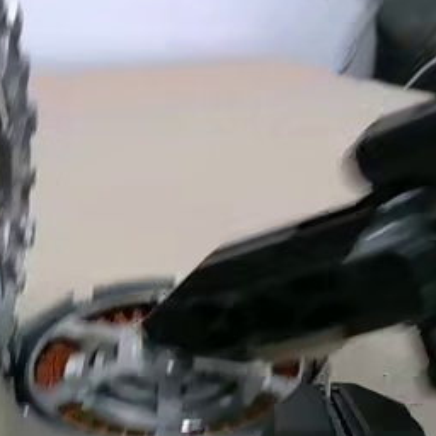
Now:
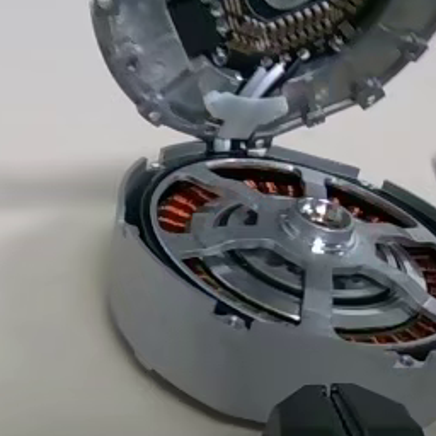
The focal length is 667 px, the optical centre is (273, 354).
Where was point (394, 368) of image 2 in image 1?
out of view
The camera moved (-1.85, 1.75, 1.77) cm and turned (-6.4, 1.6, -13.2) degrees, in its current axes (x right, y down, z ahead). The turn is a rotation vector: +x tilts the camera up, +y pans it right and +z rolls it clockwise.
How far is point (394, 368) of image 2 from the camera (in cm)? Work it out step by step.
Same point in image 1: out of view, so can't triangulate
Depth ≈ 13.1 cm
